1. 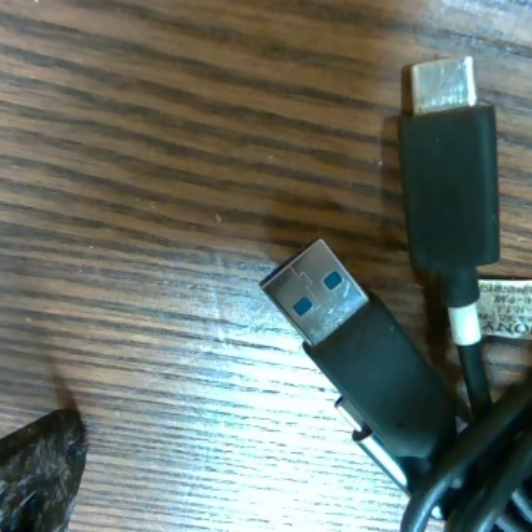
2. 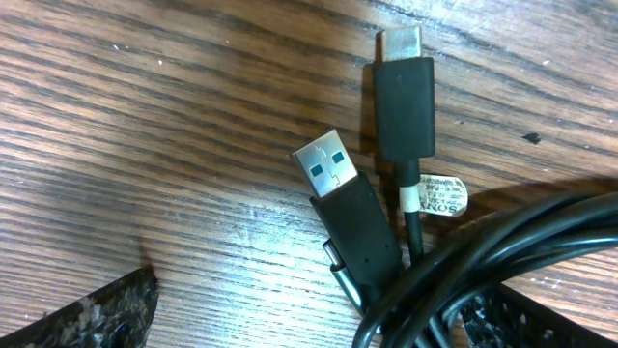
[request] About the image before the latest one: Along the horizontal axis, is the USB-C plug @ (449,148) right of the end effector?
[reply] yes
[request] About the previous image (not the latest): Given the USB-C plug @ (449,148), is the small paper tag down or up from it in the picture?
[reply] down
